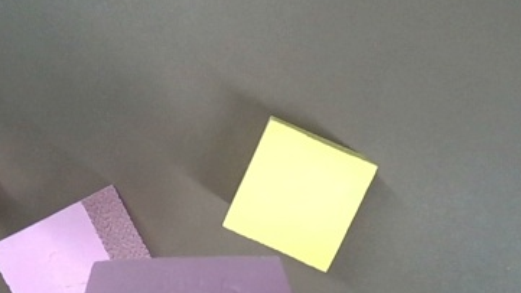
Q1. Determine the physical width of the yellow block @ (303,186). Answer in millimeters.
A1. 61 mm.

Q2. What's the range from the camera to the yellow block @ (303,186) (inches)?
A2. 11.4 in.

